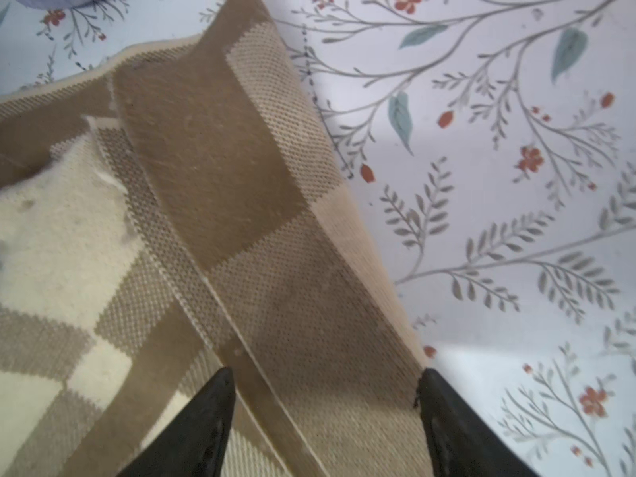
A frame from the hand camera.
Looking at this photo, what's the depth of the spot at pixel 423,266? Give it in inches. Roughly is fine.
5
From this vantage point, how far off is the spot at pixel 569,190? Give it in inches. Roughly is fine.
5
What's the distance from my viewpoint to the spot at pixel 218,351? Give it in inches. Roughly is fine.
5
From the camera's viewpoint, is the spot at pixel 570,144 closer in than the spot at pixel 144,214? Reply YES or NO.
NO
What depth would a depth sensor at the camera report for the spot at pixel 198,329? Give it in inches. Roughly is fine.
5
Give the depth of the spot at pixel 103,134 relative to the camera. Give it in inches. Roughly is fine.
4
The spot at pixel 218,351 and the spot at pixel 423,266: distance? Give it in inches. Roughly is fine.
4
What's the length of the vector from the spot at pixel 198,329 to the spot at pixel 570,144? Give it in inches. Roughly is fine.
8
